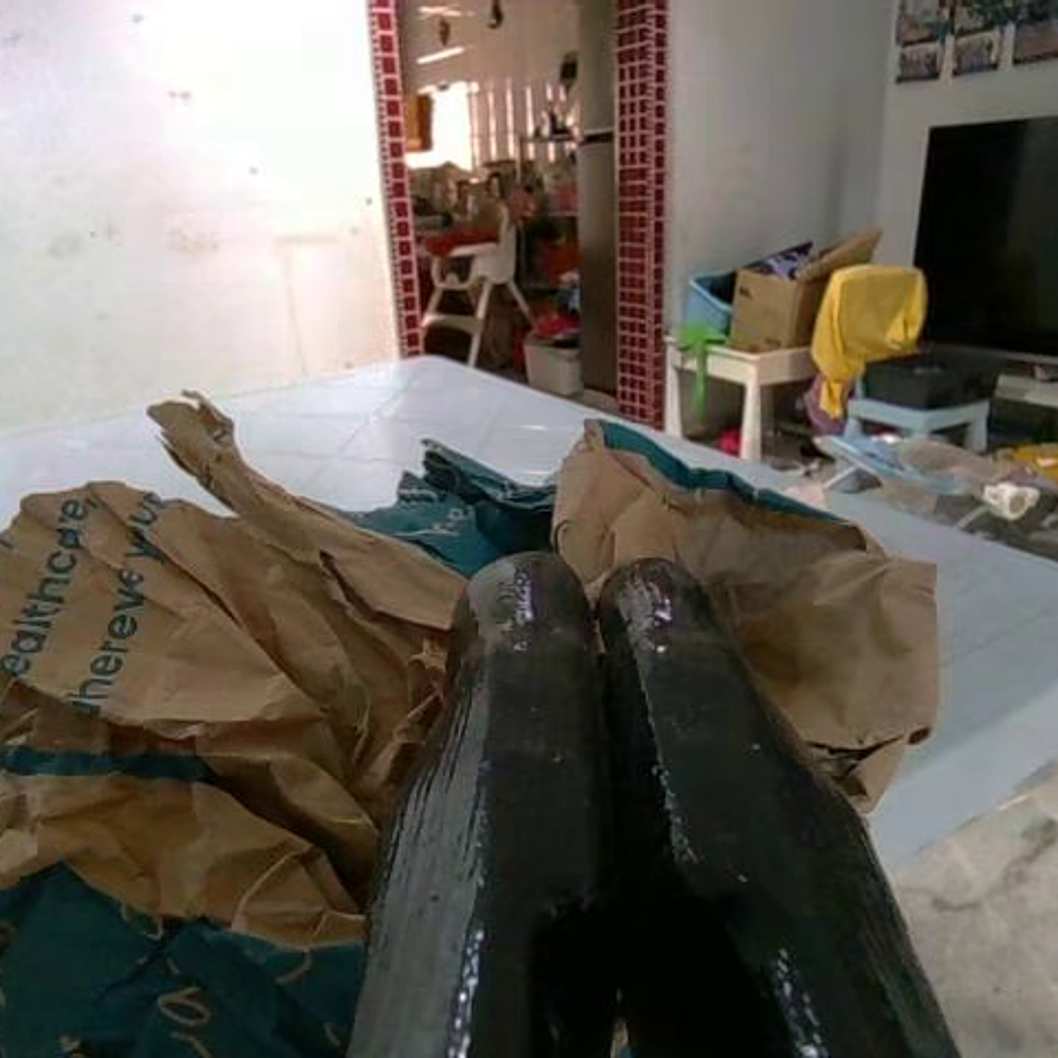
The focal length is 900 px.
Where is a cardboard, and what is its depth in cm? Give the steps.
Position in the image: (829, 616)
Opposite edges: (585, 436), (933, 717)
Apparent size = √((933 − 585)² + (717 − 436)²) = 447 px
True size ≈ 5.8 cm
Distance from the camera = focal length × true size / apparent size = 900 × 5.8 / 447 = 11.7 cm
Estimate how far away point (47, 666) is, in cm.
10.5
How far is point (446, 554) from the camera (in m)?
0.127
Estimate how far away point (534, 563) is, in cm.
9.0
